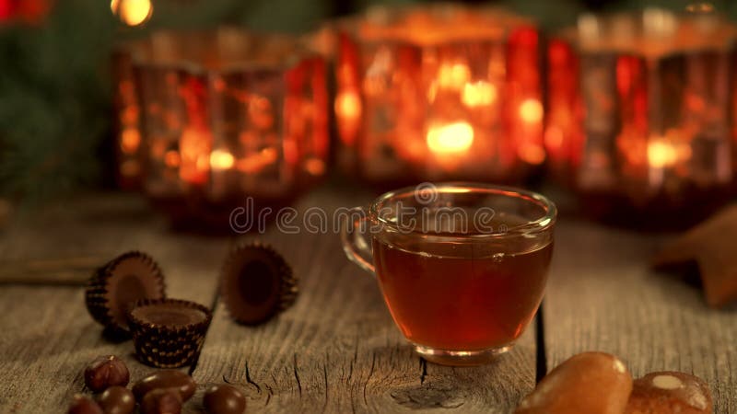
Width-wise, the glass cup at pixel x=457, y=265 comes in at 7.7 cm.
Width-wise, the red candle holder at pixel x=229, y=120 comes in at 8.9 cm.
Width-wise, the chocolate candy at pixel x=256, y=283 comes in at 3.0 cm.
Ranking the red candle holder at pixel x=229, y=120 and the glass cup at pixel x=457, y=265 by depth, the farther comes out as the red candle holder.
